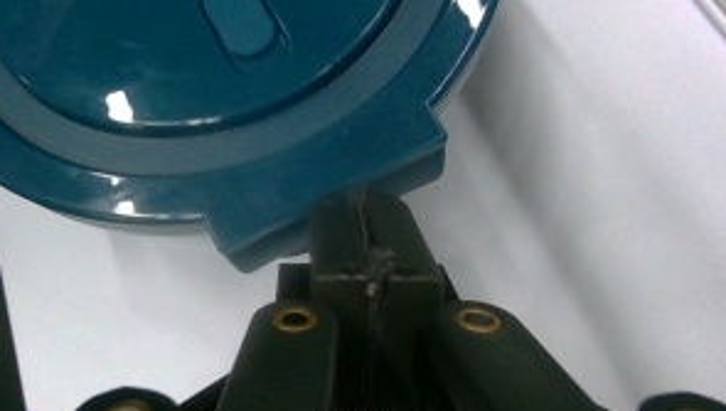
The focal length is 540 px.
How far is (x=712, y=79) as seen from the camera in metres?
0.185

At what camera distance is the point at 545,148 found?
0.178 m

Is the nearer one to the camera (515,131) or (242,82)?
(242,82)

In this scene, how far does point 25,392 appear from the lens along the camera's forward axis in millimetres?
152

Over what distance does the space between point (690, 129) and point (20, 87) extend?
190 millimetres

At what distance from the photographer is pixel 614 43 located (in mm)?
190

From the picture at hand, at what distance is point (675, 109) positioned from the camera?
0.182 meters

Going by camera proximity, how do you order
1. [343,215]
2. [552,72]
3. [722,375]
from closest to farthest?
[343,215] < [722,375] < [552,72]

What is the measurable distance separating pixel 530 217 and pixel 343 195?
0.317 feet

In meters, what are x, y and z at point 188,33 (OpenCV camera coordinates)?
(-0.037, -0.037, 0.111)

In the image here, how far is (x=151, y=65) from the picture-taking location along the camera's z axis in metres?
0.108

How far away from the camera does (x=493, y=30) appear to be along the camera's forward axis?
19.2cm

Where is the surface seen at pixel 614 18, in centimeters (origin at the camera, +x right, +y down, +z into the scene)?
(8.5, -6.4, 19.3)

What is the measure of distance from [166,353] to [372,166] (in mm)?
105

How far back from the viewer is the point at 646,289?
164 mm

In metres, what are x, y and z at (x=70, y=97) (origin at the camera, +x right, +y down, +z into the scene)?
(-0.062, -0.023, 0.107)

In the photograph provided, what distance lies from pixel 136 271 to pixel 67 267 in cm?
2.4

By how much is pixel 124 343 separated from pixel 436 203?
4.19 inches

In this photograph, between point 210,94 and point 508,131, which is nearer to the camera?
point 210,94

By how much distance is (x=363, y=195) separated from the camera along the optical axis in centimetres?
9.1

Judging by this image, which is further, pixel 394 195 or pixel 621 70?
pixel 621 70

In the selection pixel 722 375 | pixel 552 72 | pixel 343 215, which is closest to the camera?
pixel 343 215
